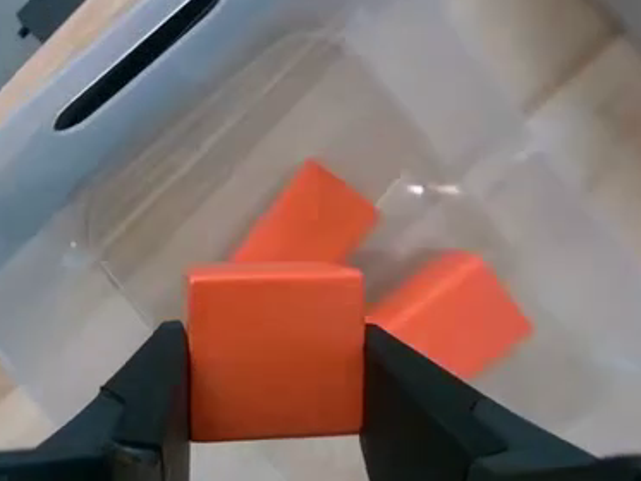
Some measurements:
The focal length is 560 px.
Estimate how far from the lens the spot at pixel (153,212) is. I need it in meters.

Around 0.199 m.

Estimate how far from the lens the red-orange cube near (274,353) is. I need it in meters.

Around 0.093 m.

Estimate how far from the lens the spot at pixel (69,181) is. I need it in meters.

Around 0.188 m.

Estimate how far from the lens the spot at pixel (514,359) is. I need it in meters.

Around 0.215 m.

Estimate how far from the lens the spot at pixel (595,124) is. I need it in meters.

Around 0.213 m.

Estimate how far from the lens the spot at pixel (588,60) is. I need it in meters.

Around 0.211 m.

